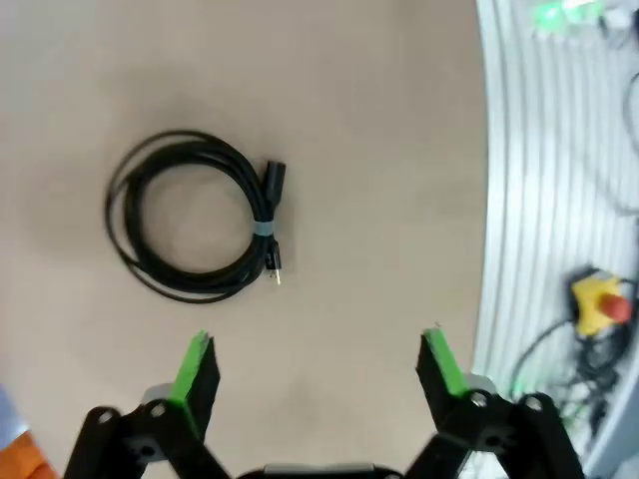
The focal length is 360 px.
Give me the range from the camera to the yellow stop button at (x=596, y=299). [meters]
About 0.418 meters
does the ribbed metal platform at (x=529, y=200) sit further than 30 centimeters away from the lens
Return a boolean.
True
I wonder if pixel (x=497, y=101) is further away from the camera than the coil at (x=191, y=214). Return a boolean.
True
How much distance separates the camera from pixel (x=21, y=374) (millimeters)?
About 329 millimeters
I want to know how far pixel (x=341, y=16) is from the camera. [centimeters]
About 24.4 centimeters
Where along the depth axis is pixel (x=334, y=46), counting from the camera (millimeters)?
About 251 millimeters
